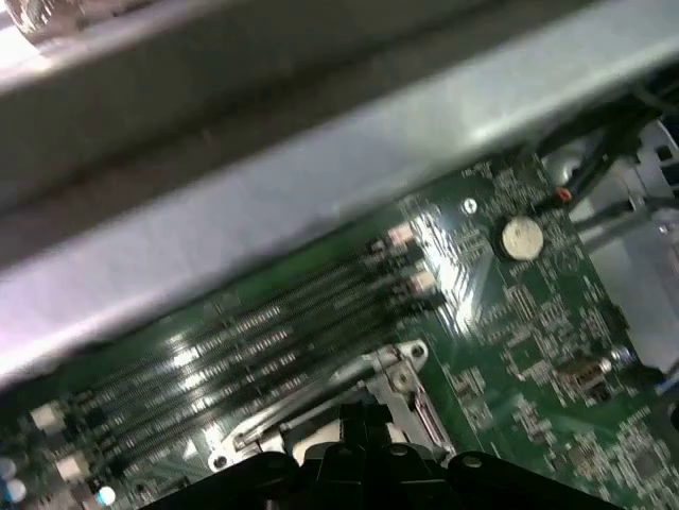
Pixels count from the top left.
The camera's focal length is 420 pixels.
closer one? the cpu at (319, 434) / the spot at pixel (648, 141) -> The cpu at (319, 434).
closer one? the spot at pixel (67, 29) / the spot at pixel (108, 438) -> The spot at pixel (108, 438).
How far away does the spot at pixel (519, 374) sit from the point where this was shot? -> About 19.4 centimetres.
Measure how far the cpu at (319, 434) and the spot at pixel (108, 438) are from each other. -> About 8.4 centimetres.
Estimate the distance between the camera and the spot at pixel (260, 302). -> About 17.9 centimetres.
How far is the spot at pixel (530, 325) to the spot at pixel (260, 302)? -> About 12.6 centimetres.
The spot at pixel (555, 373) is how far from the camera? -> About 19.6 centimetres.
